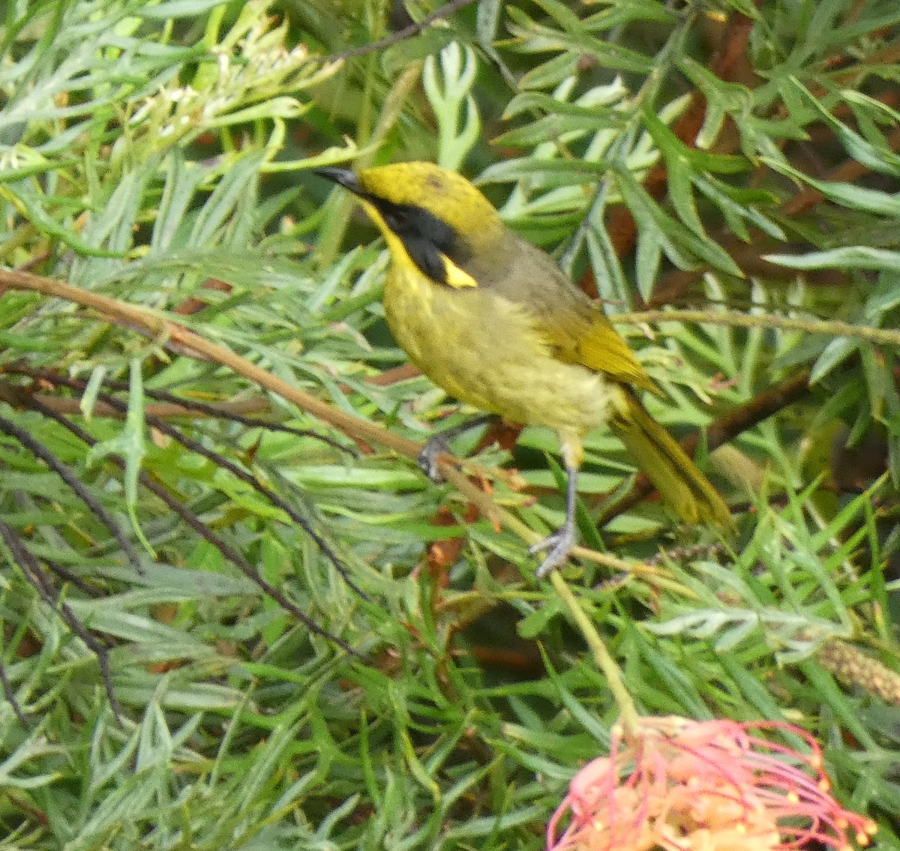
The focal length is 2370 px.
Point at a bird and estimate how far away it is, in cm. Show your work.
Position in the image: (514, 334)
Opposite edges: (352, 169), (723, 525)
Size in pixels = sqrt((723 - 352)**2 + (525 - 169)**2) = 514 px
Physical size ~ 15.0 cm
Distance from the camera = focal length * physical size / size in pixels = 2370 * 15.0 / 514 = 69.2 cm
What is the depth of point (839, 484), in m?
0.653
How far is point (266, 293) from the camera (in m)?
0.515
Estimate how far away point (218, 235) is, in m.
0.568
